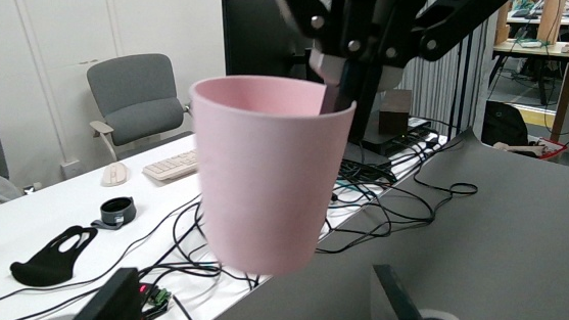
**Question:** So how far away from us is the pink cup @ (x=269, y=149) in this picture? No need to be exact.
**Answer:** 18 cm

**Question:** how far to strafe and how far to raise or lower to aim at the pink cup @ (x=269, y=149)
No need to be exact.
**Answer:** 0 cm right, 6 cm up

